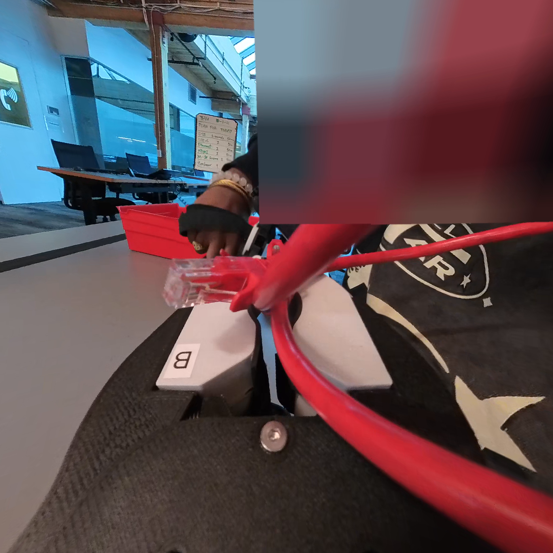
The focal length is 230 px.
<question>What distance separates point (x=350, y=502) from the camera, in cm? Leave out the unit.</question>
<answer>4.1</answer>
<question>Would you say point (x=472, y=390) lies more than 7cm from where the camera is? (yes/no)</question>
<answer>yes</answer>
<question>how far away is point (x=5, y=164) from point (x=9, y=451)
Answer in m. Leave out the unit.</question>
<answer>5.504</answer>
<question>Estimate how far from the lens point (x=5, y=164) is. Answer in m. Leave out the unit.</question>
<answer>3.539</answer>
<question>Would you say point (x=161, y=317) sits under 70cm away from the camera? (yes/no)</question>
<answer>yes</answer>
